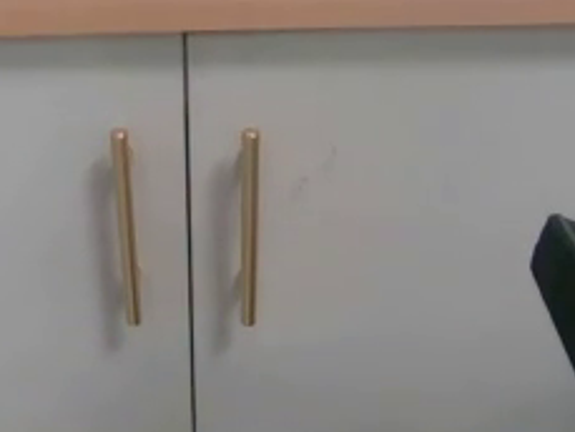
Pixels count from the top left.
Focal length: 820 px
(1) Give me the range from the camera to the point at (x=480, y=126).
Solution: 544 mm
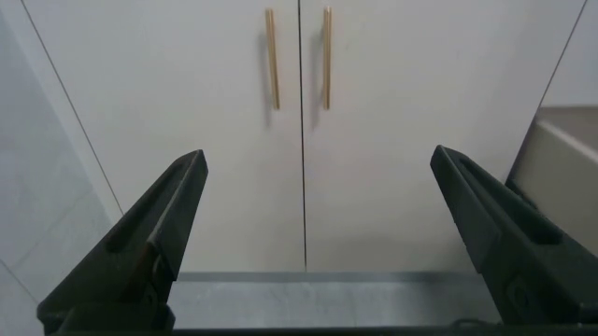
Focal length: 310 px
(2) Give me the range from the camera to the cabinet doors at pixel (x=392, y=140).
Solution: 553 mm
